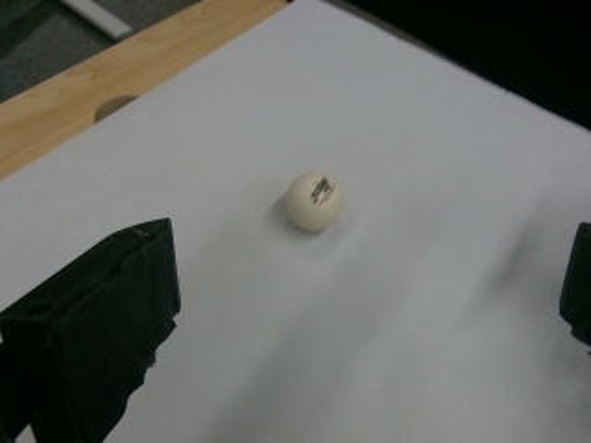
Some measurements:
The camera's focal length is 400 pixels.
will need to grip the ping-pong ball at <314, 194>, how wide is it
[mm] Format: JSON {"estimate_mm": 38}
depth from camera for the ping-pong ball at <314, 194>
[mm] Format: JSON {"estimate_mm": 259}
